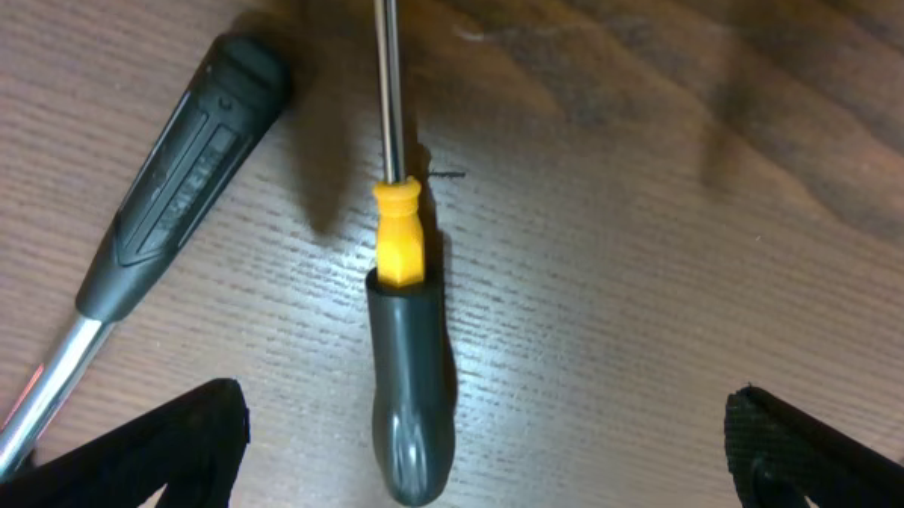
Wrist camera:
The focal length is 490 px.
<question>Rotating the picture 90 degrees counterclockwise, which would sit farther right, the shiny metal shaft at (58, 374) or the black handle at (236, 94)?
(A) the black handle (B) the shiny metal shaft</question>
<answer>B</answer>
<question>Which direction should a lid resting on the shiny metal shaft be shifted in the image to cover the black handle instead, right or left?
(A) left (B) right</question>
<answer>B</answer>
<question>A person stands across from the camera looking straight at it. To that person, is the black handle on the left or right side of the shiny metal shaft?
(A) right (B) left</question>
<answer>B</answer>
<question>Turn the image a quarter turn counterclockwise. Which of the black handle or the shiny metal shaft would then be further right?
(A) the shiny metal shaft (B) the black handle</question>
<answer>A</answer>
